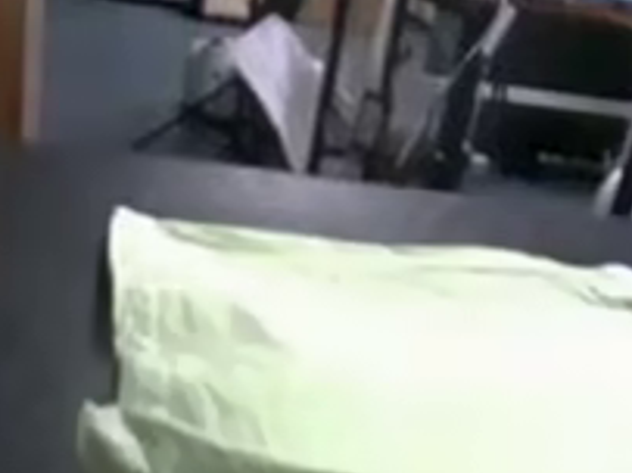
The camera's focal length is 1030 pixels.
I need to know which of the spot at (210, 60) and the spot at (337, 406) is farther from the camera. Answer: spot at (210, 60)
From the camera, how far is the spot at (45, 412) in millimetres? No need to be exact. Digits only. Answer: 341
Which of the spot at (253, 7) and the spot at (312, 402) is at the greater distance from the camera? Answer: spot at (253, 7)
Does the gap between the lens and the spot at (60, 116) exceed 7000 mm? Write 1 for yes and 0 for no. Answer: 0
Say whether the spot at (378, 402) is located less than 600 mm from the camera that shot this. Write 1 for yes and 0 for no. Answer: 1
